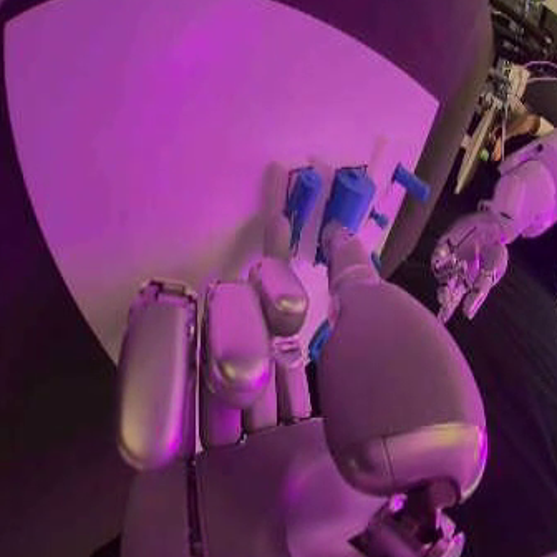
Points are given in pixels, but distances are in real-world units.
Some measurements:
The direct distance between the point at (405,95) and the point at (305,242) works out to 16 centimeters.
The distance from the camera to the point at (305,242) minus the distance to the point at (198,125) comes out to 9 centimeters.
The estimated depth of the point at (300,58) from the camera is 10 centimeters.
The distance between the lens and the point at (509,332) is 94 centimeters.
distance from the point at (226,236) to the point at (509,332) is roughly 177 centimeters
